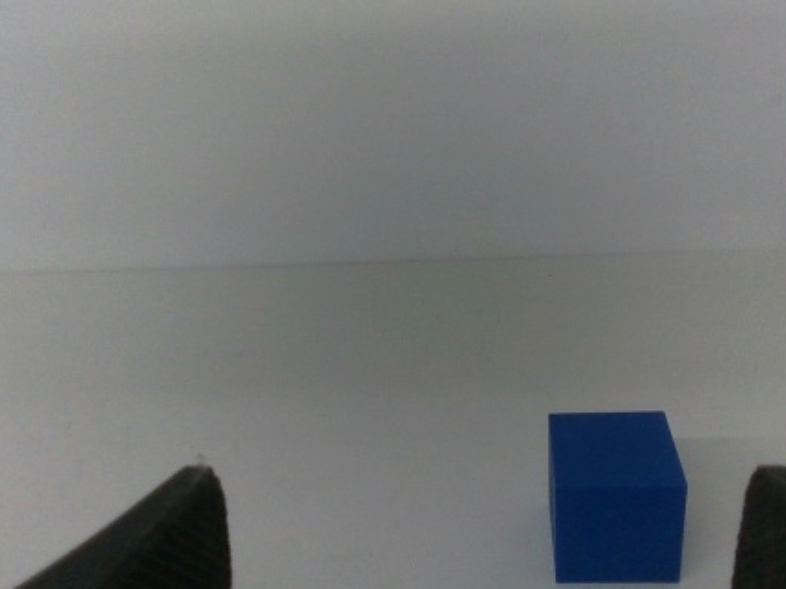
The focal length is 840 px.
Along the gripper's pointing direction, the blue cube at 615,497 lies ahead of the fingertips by 174 millimeters.
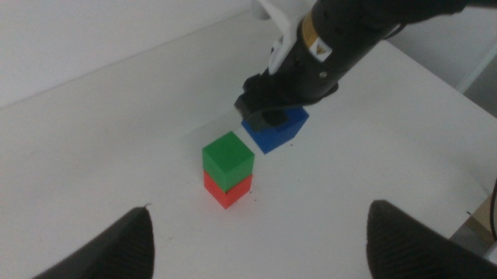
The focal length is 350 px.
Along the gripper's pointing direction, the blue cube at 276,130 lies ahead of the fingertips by 264 millimeters.
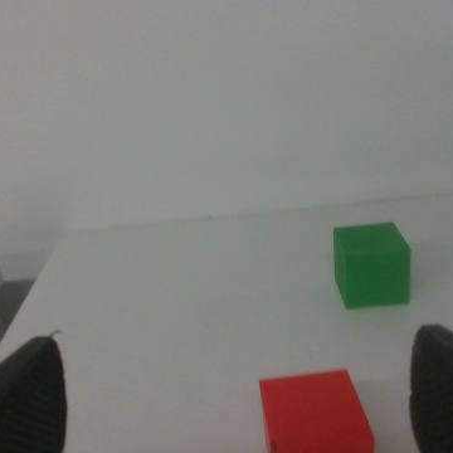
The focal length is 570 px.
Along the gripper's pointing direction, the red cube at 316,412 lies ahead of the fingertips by 147 millimeters.
